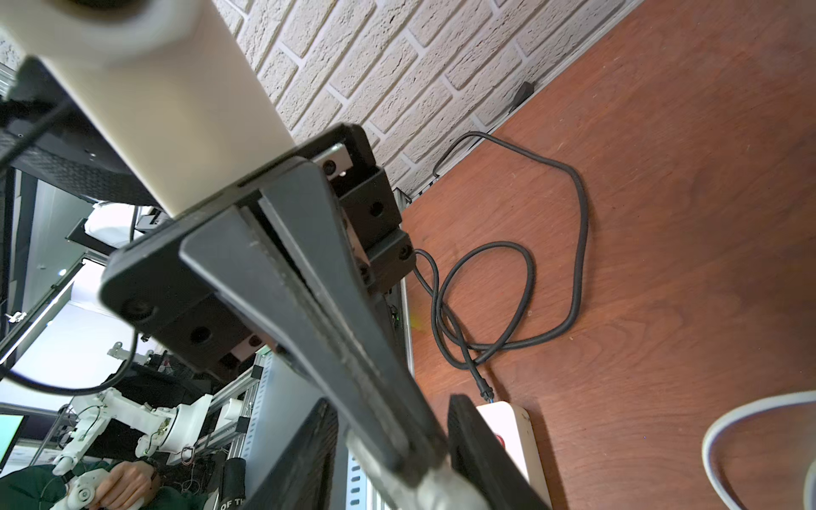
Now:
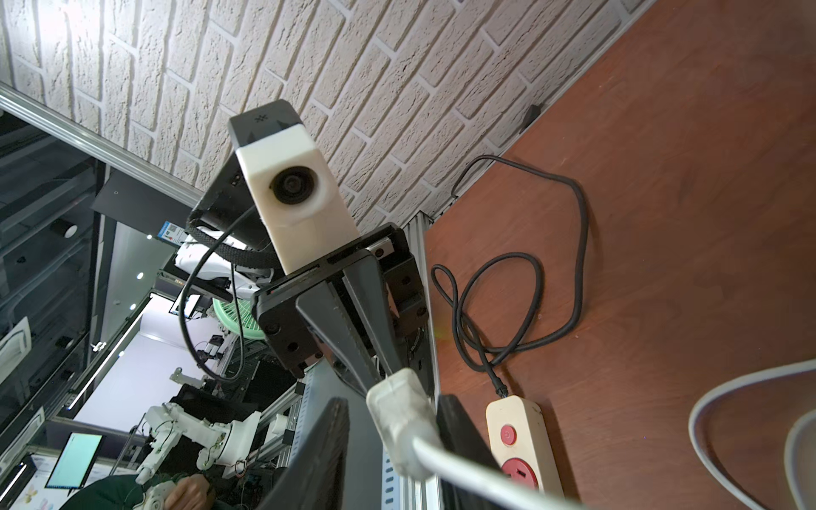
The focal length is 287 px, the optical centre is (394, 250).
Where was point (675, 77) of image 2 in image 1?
[691, 62]
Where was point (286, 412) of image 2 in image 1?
[240, 396]
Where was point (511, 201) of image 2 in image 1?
[501, 185]
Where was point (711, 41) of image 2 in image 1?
[734, 25]
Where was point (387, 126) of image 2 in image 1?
[367, 88]
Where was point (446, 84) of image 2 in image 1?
[437, 45]
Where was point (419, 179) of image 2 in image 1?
[398, 153]
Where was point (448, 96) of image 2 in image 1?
[438, 60]
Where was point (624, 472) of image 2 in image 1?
[621, 491]
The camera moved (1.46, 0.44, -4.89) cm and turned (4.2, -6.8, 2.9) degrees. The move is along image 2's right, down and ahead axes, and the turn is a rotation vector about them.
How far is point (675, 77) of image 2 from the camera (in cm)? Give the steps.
Same point in image 1: (691, 62)
Lens distortion: small, but non-square pixels can throw off triangulation
Depth by eye: about 30.6 cm
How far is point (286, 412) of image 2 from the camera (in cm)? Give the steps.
Same point in image 1: (240, 396)
Lens distortion: small, but non-square pixels can throw off triangulation
Depth by eye: about 81.4 cm
